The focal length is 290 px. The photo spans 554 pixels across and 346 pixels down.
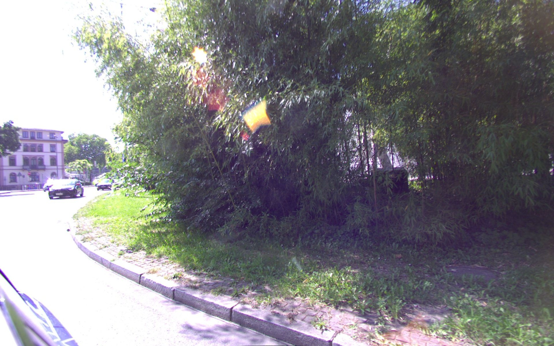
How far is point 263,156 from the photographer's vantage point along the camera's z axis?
540 centimetres

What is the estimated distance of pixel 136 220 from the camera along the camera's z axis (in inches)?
340

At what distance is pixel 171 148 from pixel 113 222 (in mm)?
2651

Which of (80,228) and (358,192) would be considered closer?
(358,192)

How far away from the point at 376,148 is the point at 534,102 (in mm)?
3168

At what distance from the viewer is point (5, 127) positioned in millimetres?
34363

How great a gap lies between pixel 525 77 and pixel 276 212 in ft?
16.6

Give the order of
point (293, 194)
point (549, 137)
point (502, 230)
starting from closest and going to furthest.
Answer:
1. point (549, 137)
2. point (502, 230)
3. point (293, 194)

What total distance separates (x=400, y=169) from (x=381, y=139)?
84 centimetres

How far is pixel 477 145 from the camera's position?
176 inches

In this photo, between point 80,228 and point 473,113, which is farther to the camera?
point 80,228

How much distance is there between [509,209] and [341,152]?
269 centimetres

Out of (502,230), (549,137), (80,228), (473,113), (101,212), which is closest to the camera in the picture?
(549,137)

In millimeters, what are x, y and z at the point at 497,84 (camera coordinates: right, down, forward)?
(3930, -1488, 5028)

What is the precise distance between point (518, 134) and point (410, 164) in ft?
4.84

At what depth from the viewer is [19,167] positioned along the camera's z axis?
77063mm

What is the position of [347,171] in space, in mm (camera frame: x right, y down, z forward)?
(1281, -16, 4945)

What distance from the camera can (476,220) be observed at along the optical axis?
4604 millimetres

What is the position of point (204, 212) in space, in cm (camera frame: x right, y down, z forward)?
(-170, 97, 717)

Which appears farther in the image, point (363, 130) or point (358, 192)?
point (358, 192)

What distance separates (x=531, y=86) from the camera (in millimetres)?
4874

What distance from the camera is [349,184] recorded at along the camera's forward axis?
15.4 ft

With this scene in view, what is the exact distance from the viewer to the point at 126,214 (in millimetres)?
9849
